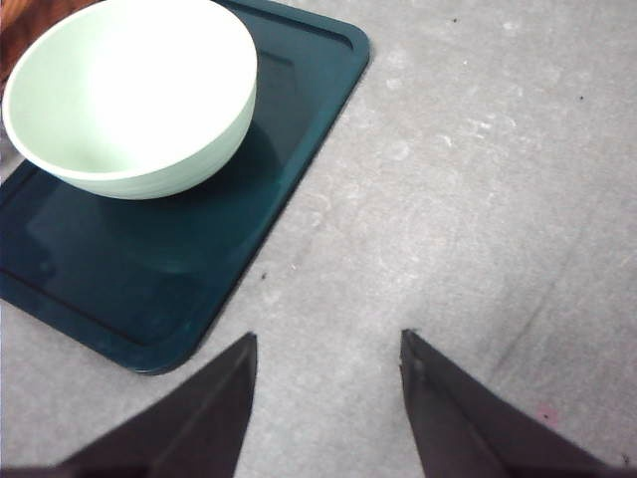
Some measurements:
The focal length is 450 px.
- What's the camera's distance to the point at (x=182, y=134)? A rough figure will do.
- 29 cm from the camera.
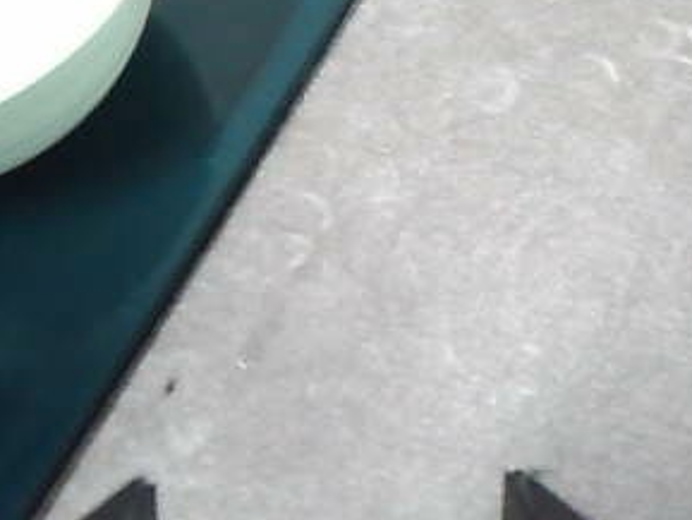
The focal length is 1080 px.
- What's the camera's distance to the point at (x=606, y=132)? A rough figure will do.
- 29 cm from the camera.
